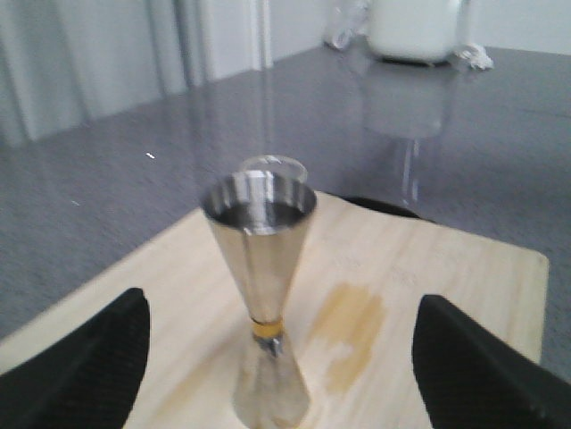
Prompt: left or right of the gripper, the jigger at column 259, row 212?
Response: I'm going with left.

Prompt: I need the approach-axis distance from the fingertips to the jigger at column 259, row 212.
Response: Estimated 8.2 centimeters.

